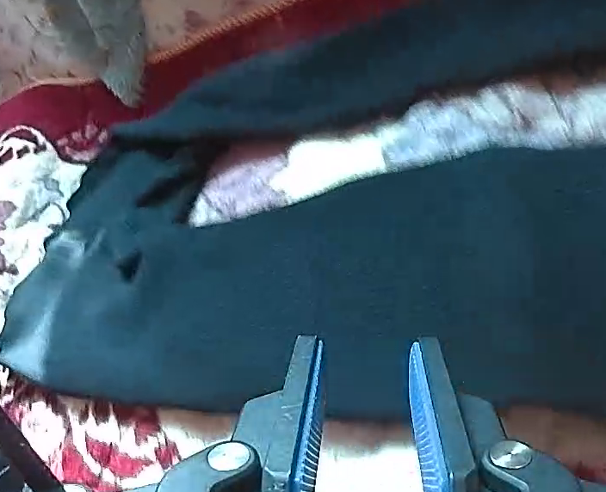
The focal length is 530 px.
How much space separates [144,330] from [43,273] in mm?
193

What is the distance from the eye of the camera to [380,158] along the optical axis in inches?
10.96

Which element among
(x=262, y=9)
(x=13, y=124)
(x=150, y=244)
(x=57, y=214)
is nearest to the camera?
(x=150, y=244)

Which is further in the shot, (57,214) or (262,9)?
(57,214)

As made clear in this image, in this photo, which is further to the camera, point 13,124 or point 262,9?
point 13,124

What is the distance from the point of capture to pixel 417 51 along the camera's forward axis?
287 millimetres

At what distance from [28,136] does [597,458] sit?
806mm

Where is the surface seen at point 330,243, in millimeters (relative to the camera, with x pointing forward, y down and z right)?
(240, -1, 12)

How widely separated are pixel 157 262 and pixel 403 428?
0.199 metres

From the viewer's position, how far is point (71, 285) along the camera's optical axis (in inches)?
15.65

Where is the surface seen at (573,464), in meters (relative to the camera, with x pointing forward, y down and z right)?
(0.145, 0.072, 0.085)

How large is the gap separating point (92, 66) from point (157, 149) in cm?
32.5

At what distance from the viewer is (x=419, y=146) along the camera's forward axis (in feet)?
0.837

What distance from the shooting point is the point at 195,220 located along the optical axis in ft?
1.215

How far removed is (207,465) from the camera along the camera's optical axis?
78mm

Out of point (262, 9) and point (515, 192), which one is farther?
point (262, 9)

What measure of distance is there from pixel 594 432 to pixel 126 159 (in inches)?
18.35

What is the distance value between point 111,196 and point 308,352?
0.401 m

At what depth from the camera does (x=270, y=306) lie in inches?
9.81

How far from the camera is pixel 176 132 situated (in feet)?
1.293

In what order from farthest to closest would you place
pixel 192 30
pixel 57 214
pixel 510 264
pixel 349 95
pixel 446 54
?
pixel 57 214
pixel 192 30
pixel 349 95
pixel 446 54
pixel 510 264

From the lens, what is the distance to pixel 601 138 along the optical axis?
192 mm

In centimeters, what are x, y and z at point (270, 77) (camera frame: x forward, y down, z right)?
(35.3, -11.5, -2.4)
